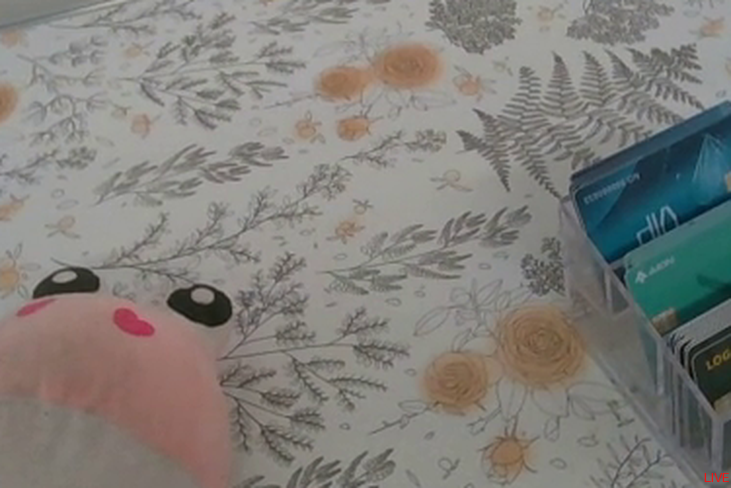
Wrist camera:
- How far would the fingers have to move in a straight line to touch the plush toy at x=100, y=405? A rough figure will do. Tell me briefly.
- Roughly 19 centimetres.
